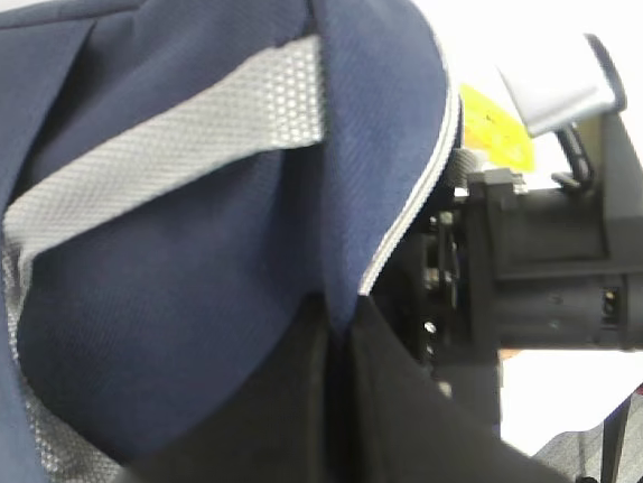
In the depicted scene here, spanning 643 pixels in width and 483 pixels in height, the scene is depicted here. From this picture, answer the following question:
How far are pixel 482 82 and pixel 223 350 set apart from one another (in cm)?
39.3

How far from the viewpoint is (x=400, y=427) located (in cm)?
7.0

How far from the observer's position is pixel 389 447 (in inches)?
2.56

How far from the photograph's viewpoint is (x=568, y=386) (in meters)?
0.504

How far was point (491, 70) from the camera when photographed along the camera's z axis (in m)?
0.453

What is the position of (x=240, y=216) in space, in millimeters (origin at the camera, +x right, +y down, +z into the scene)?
(-17, -5, 116)

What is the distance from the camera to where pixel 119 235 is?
12.3 cm

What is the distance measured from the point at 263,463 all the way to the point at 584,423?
537 millimetres

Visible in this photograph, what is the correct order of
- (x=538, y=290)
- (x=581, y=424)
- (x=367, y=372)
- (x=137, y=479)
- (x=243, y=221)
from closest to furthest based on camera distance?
(x=137, y=479)
(x=367, y=372)
(x=243, y=221)
(x=538, y=290)
(x=581, y=424)

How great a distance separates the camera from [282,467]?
2.32 inches

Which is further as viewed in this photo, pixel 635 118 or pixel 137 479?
pixel 635 118

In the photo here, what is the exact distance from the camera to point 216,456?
0.202 feet

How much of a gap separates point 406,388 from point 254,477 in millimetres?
32

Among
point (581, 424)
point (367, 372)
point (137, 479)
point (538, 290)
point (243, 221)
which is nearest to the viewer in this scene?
point (137, 479)

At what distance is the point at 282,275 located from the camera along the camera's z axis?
12.0 cm

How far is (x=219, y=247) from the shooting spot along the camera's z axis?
0.118 meters

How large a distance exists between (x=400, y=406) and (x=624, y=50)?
23.11 inches

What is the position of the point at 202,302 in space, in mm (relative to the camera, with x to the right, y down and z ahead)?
(-26, 13, 121)

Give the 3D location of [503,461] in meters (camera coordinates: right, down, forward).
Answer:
(0.020, 0.024, 0.062)

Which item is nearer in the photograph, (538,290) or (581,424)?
(538,290)

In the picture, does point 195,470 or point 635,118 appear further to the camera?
point 635,118

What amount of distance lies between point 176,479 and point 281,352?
37 mm

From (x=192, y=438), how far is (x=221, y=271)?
5.6cm
